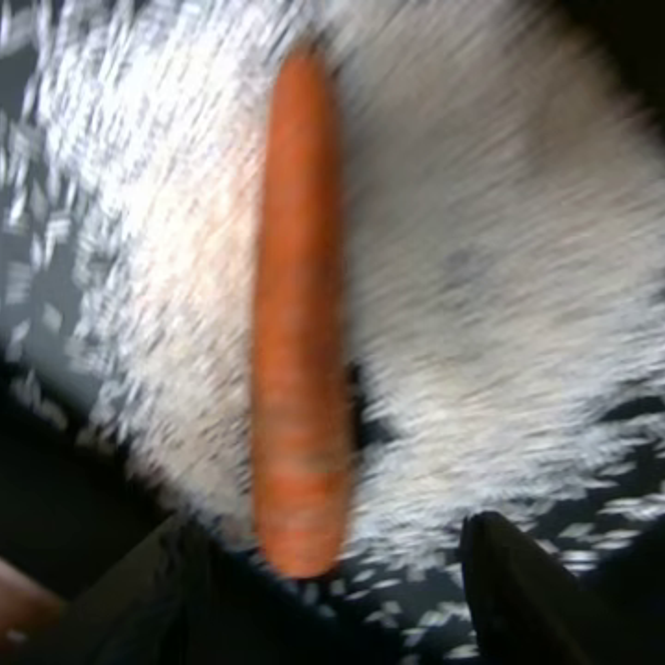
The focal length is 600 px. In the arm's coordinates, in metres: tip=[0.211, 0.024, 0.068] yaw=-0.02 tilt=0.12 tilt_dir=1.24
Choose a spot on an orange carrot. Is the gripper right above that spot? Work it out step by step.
Orange carrot: at (302, 446)
Spot straight below the gripper: (316, 398)
Error right in the image ≈ -0.004 m
Error up in the image ≈ -0.011 m
Image right, in the arm's axes = (cos(yaw), sin(yaw)) = (cos(-0.02), sin(-0.02)) = (1.000, -0.020)
Image up, in the arm's axes = (-sin(yaw), cos(yaw)) = (0.020, 1.000)
Move = error right * image right + error up * image up = -0.004 * (1.000, -0.020) + (-0.011) * (0.020, 1.000) = (-0.004, -0.011) m
Target = tip + move = (0.211, 0.024) + (-0.004, -0.011) = (0.207, 0.013) m
Distance to move = sqrt((-0.004)^2 + (-0.011)^2) = 0.012 m
Lined up (within 0.02 m)? 0.012 < 0.02, so yes
